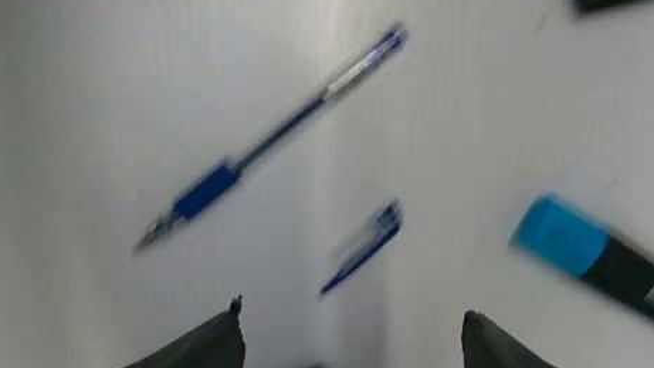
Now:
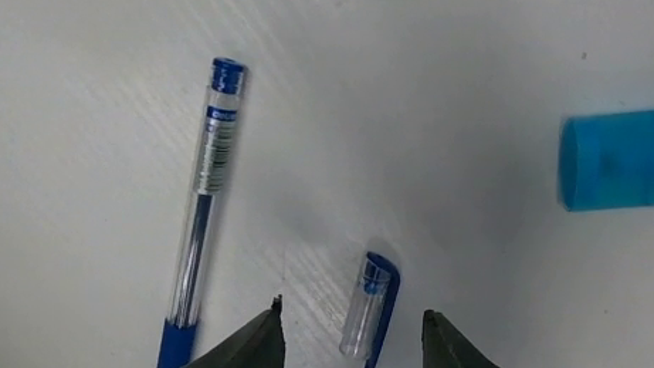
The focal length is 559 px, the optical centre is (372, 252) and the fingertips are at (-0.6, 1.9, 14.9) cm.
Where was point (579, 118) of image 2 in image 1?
[554, 199]
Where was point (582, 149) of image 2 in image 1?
[548, 217]
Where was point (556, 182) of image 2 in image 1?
[516, 228]
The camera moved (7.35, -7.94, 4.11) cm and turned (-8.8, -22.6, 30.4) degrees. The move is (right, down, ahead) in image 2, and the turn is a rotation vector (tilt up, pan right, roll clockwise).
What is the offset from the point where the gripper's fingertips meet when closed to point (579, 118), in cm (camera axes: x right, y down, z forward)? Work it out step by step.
In image 1: (554, 199)
Lens distortion: small
Without the rotation = (554, 199) rotated by (8.8, 22.6, -30.4) degrees = (755, -88)
Parallax in y = -88 − 118 = -206 px
Pixels from centre = -88 − 252 = -340 px
Depth = (focal length × move down − pixels from centre × move ahead) ÷ parallax = (559 × (-7.94) − (-340) × 4.11) ÷ (-206) = (-4438.46 − (-1397.4)) ÷ (-206) = -3041.06 ÷ (-206) = 14.8 cm
Right of the camera = (x − centre x) × depth ÷ focal length = (579 − 372) × 14.8 ÷ 559 = 5.5 cm
Down from the camera = (y − centre y) × depth ÷ focal length = (118 − 252) × 14.8 ÷ 559 = -3.5 cm
Offset = (right, down, depth) − fingertips = (5.5, -3.5, 14.8) − (-0.6, 1.9, 14.9) = (6.1, -5.4, -0.1) cm
Between the fingers? no
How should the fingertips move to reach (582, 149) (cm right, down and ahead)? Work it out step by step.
In image 1: (548, 217)
Lens distortion: small
Without the rotation = (548, 217) rotated by (8.8, 22.6, -30.4) degrees = (758, -63)
Parallax in y = -63 − 149 = -212 px
Pixels from centre = -63 − 252 = -315 px
Depth = (focal length × move down − pixels from centre × move ahead) ÷ parallax = (559 × (-7.94) − (-315) × 4.11) ÷ (-212) = (-4438.46 − (-1294.65)) ÷ (-212) = -3143.81 ÷ (-212) = 14.8 cm
Right of the camera = (x − centre x) × depth ÷ focal length = (582 − 372) × 14.8 ÷ 559 = 5.6 cm
Down from the camera = (y − centre y) × depth ÷ focal length = (149 − 252) × 14.8 ÷ 559 = -2.7 cm
Offset = (right, down, depth) − fingertips = (5.6, -2.7, 14.8) − (-0.6, 1.9, 14.9) = (6.2, -4.6, -0.1) cm
Between the fingers? no
